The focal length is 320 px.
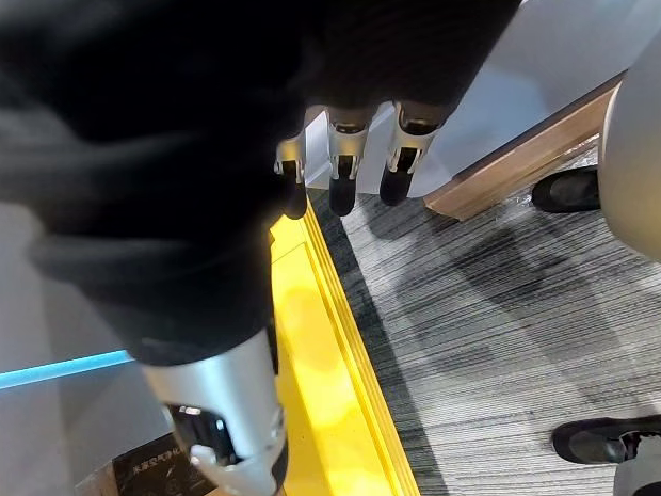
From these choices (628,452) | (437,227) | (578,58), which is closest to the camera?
(578,58)

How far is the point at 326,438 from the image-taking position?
540mm

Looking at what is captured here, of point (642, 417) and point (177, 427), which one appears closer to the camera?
point (177, 427)

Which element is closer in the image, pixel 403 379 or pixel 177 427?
pixel 177 427

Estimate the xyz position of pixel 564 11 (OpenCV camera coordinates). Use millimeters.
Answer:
(149, -151, 216)

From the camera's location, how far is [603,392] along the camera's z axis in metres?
0.502

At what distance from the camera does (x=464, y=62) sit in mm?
68

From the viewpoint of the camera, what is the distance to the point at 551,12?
212 millimetres

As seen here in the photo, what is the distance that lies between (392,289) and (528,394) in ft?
0.977

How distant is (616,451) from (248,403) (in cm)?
62.7

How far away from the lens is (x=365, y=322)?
2.433ft

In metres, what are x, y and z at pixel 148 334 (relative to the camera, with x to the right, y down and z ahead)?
(-0.042, 0.020, 0.072)

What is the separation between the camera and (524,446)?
561 mm

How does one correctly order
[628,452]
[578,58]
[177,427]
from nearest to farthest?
[177,427], [578,58], [628,452]

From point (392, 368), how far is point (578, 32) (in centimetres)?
61.8

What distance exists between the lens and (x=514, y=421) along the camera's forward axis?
569 mm

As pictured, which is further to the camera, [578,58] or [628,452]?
[628,452]

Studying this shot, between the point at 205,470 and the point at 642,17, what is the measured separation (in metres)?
0.391

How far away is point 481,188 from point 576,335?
281 mm

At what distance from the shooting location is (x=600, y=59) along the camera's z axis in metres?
0.292

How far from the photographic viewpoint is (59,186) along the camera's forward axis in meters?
0.050

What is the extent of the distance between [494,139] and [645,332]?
38.0 centimetres

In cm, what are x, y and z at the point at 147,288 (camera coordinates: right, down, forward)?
(-3.7, 0.8, 6.4)
